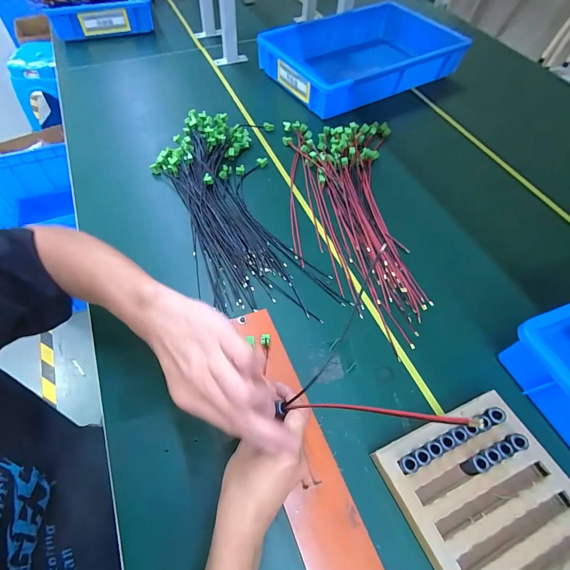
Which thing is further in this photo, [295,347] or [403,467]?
[295,347]

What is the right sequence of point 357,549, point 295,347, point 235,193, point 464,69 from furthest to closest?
point 464,69
point 235,193
point 295,347
point 357,549

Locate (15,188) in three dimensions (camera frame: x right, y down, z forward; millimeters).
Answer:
(-911, -321, 1010)

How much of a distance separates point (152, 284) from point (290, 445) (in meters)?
0.20

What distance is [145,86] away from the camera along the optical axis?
80.0 cm

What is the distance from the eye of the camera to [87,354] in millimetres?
1100

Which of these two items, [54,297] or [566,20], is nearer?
[54,297]

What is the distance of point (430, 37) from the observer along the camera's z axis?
943mm

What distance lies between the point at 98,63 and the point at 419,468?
3.598ft

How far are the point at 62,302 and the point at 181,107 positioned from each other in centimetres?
51.8

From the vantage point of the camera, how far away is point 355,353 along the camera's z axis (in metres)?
0.44

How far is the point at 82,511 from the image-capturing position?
306 millimetres

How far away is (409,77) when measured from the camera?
2.677ft

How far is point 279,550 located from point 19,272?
39.2 cm

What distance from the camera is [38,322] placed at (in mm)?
349

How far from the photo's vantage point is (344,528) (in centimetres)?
31.1

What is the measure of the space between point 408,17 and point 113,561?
1290mm

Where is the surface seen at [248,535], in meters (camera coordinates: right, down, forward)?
(-0.032, 0.218, 0.251)

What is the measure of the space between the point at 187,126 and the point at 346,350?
537mm

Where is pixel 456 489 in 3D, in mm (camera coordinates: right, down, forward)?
(178, 218, 331)

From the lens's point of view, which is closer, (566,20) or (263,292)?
(263,292)

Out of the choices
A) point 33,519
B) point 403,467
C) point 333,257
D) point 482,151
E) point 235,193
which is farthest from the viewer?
point 482,151

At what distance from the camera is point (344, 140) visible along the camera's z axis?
0.68 m
